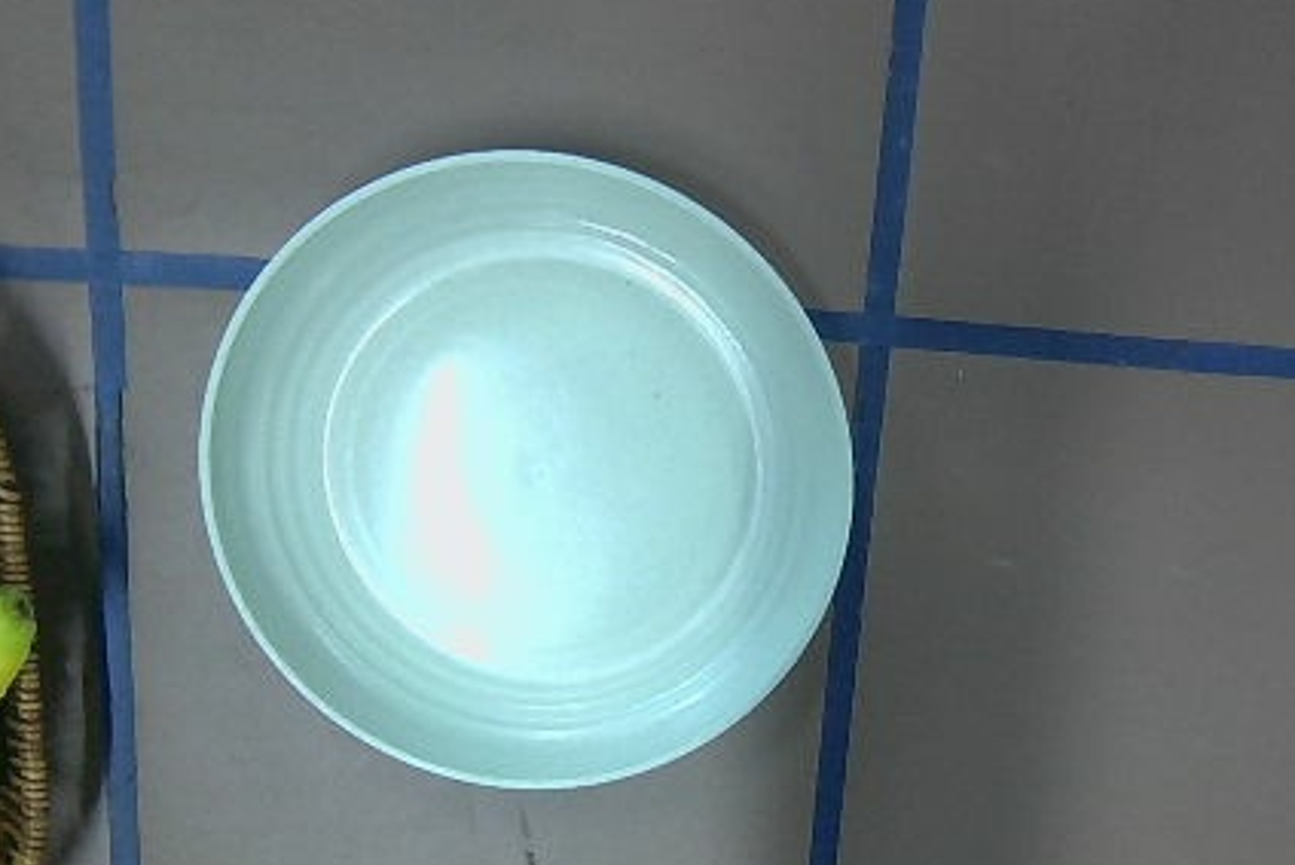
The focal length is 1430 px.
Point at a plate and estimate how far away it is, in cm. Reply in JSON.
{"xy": [529, 444], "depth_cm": 45.6}
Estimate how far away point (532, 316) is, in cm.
44.5
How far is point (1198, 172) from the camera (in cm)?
45.2
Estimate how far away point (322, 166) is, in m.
0.435
